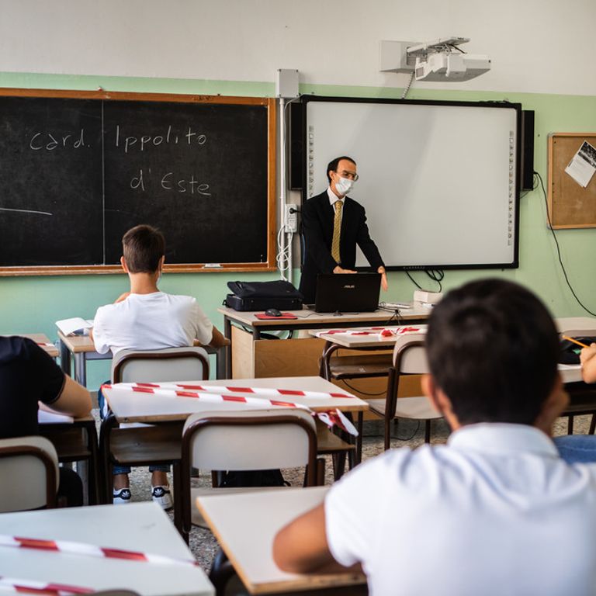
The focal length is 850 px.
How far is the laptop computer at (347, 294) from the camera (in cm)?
487.9
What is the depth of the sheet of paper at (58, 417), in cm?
262.3
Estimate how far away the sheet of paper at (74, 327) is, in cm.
433.6
